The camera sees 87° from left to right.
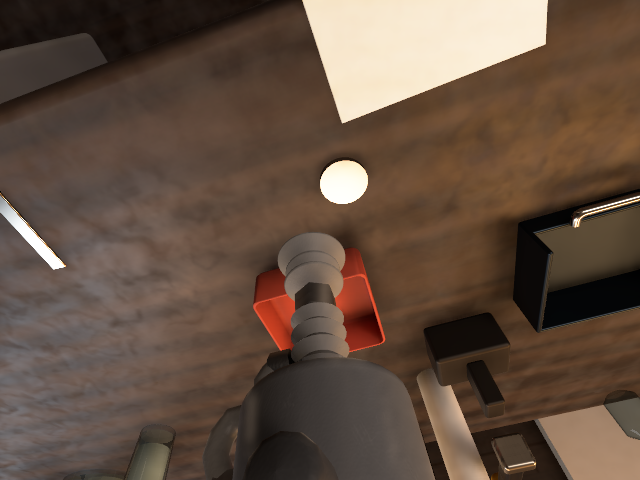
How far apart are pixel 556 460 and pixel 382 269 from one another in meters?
1.993

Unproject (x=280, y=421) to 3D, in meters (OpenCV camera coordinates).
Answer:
(-0.007, 0.033, 0.061)

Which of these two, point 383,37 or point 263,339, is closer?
point 383,37

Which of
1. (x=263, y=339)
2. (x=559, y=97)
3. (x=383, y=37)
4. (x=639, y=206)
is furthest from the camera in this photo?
(x=263, y=339)

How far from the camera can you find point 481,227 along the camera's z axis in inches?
15.54

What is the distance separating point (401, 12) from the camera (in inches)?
10.24

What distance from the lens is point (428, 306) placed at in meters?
0.471

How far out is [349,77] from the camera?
0.934 ft

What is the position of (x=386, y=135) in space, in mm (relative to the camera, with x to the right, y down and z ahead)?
(63, -99, 319)

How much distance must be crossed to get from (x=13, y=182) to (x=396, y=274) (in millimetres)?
413

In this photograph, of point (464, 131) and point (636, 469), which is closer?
point (464, 131)

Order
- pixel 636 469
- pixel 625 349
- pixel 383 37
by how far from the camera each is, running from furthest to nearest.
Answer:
pixel 636 469 → pixel 625 349 → pixel 383 37

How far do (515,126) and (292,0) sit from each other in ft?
0.759

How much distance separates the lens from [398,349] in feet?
1.724

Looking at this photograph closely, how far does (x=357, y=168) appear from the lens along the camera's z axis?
0.329 meters

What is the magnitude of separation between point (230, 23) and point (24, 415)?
0.681 meters

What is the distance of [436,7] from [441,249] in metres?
0.249

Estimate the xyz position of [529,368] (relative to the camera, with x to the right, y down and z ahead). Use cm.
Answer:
(36.6, 22.5, 59.0)

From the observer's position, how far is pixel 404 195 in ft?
1.182

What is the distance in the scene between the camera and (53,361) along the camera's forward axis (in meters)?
0.477

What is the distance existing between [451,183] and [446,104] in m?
0.084

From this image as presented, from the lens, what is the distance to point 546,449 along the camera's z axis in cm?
173.5

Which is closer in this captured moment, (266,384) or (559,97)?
(266,384)
